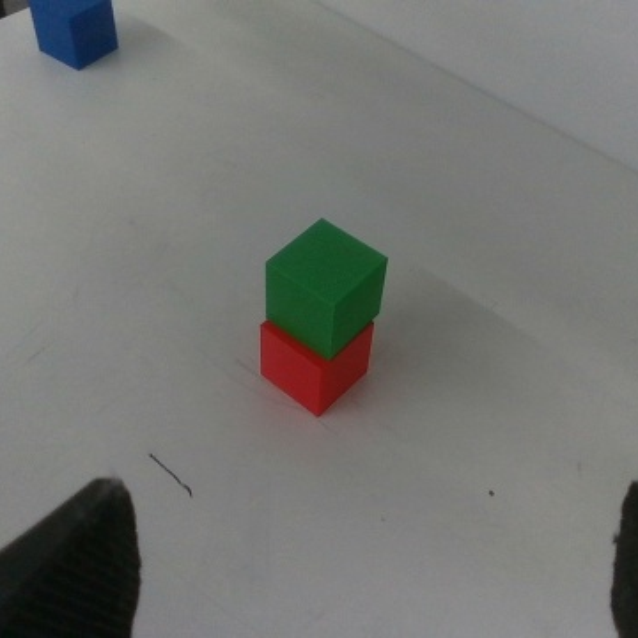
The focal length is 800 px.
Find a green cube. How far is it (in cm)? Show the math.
Location: (326, 268)
Edge pixels: (290, 334), (355, 240)
Size in the image = √((355 - 290)² + (334 - 240)²) = 114 px
Physical size ≈ 6.7 cm
Depth = focal length × physical size / size in the image = 800 × 6.7 / 114 = 47.0 cm
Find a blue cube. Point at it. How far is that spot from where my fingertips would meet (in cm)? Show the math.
Where the fingertips would meet: pixel (374, 539), depth ≈ 11.9 cm
Blue cube: pixel (75, 34), depth ≈ 69.5 cm
Ahead = object depth - fingertip depth = 69.5 - 11.9 = 57.6 cm
Right of the fingertips ≈ -22.3 cm
Down from the fingertips ≈ -28.1 cm
Distance = √(ahead² + right² + down²) = √(57.6² + (-22.3)² + (-28.1)²) = 67.9 cm
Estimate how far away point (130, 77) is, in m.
0.719
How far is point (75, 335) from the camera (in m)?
0.525
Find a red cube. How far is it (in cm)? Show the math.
Location: (314, 378)
Edge pixels: (260, 368), (365, 369)
Size in the image = √((365 - 260)² + (369 - 368)²) = 105 px
Physical size ≈ 6.6 cm
Depth = focal length × physical size / size in the image = 800 × 6.6 / 105 = 50.3 cm
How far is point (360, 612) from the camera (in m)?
0.420
